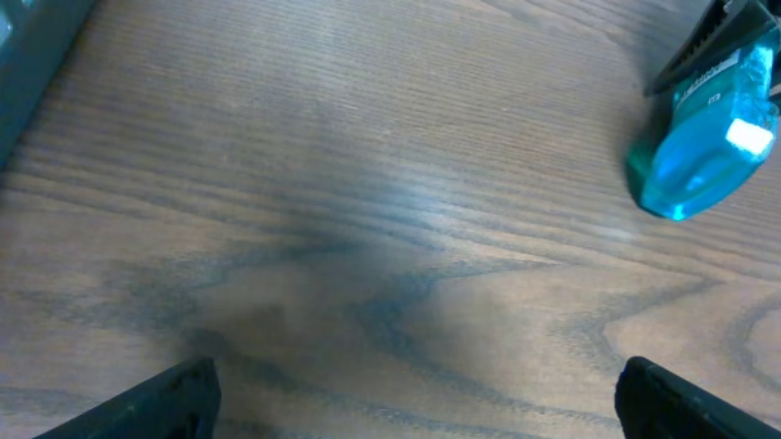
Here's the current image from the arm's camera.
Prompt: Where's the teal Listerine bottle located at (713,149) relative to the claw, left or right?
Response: right

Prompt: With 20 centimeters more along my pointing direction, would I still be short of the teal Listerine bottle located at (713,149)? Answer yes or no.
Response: no

